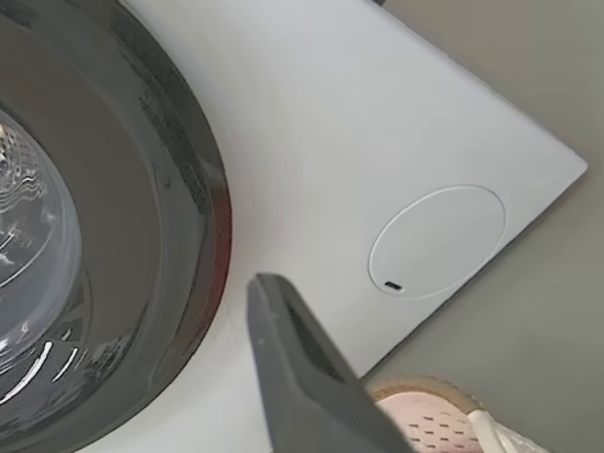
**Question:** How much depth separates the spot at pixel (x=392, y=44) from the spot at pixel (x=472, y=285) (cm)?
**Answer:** 22.5

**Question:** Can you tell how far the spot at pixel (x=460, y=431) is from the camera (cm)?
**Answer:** 48.7

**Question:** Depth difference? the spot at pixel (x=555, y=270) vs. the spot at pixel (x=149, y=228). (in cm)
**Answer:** 21.1

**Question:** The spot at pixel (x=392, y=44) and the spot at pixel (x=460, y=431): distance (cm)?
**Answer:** 26.6

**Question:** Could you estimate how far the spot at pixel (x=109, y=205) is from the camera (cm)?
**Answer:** 42.2

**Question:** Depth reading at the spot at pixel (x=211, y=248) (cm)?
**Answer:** 45.7

